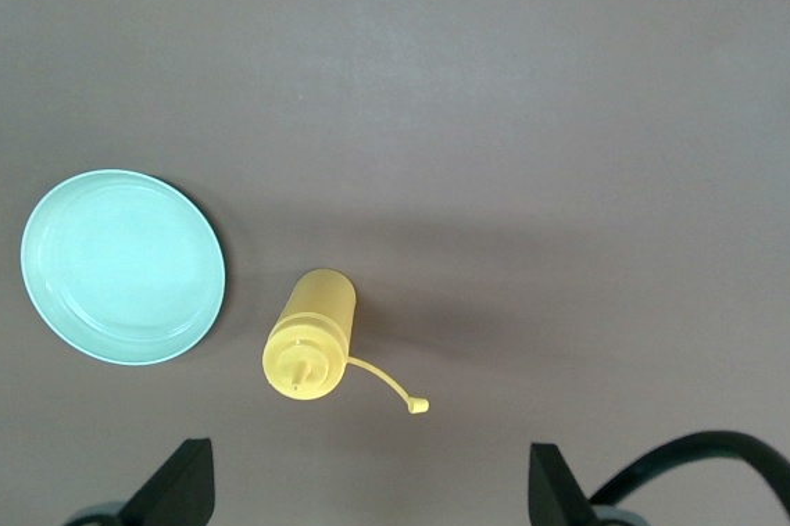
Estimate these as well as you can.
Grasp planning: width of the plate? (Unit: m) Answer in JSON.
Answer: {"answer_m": 0.201}
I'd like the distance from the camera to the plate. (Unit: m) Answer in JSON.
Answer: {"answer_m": 0.544}
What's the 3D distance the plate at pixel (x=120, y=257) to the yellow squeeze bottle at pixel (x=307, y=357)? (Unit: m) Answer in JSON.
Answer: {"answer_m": 0.277}
